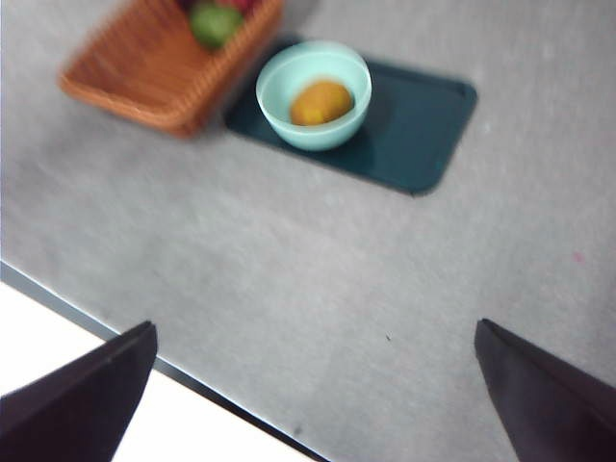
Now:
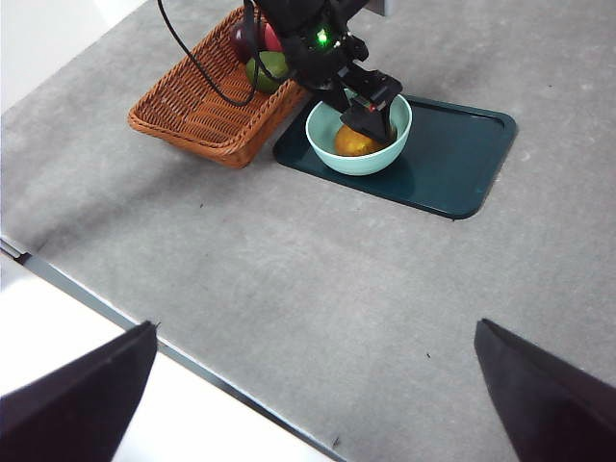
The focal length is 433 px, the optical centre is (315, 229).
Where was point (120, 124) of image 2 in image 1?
[50, 84]
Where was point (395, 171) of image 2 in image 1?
[354, 145]
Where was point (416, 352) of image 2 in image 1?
[376, 336]
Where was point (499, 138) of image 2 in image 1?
[459, 108]
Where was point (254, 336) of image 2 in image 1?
[211, 324]
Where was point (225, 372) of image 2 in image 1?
[182, 363]
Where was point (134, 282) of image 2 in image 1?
[77, 268]
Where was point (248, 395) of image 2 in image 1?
[206, 384]
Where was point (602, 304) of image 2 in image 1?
[555, 282]
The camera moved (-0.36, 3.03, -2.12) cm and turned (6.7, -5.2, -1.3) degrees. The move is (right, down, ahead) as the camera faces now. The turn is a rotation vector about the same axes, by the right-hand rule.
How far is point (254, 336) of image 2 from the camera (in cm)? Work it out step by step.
Match in image 1: (211, 324)
Lens distortion: small
Corrected for the turn = (211, 324) rotated by (-6.7, 5.2, 1.3) degrees = (246, 374)
Shift in y = 374 - 336 = 38 px
Pixels from centre = 374 - 229 = 145 px
Depth = (focal length · move down - pixels from centre · move ahead) / shift = (433 · 3.03 - 145 · (-2.12)) / 38 = (1311.99 - (-307.4)) / 38 = 1619.39 / 38 = 42.6 cm
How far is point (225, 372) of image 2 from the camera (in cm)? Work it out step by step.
Match in image 1: (182, 363)
Lens distortion: small
Corrected for the turn = (182, 363) rotated by (-6.7, 5.2, 1.3) degrees = (216, 414)
Shift in y = 414 - 372 = 42 px
Pixels from centre = 414 - 229 = 185 px
Depth = (focal length · move down - pixels from centre · move ahead) / shift = (433 · 3.03 - 185 · (-2.12)) / 42 = (1311.99 - (-392.2)) / 42 = 1704.19 / 42 = 40.6 cm
